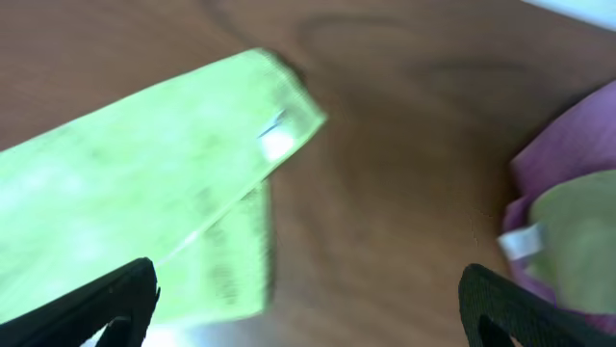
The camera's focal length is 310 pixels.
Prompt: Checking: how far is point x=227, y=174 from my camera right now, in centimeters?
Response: Depth: 25.2cm.

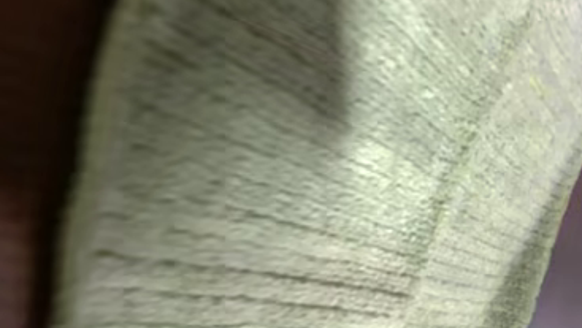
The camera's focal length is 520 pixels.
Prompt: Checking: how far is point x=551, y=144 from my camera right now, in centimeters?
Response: Depth: 28.7cm.

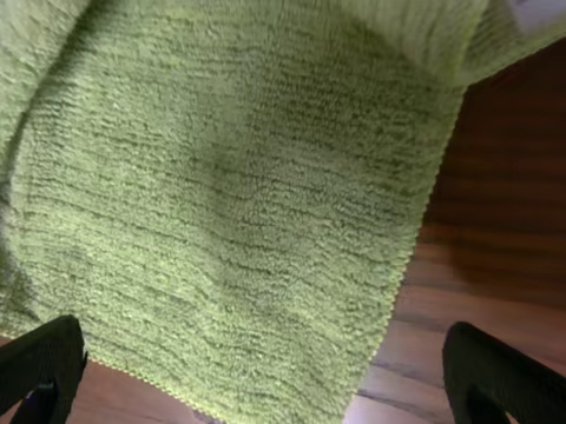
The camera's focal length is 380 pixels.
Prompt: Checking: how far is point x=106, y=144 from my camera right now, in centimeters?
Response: Depth: 14.3cm.

